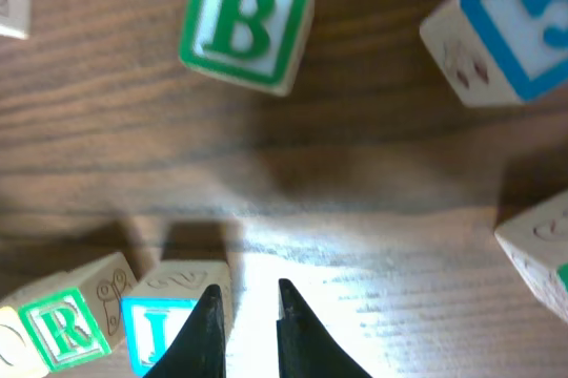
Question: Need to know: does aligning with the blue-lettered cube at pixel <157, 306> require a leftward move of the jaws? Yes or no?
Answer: yes

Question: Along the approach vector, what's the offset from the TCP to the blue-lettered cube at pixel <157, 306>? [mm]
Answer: 12

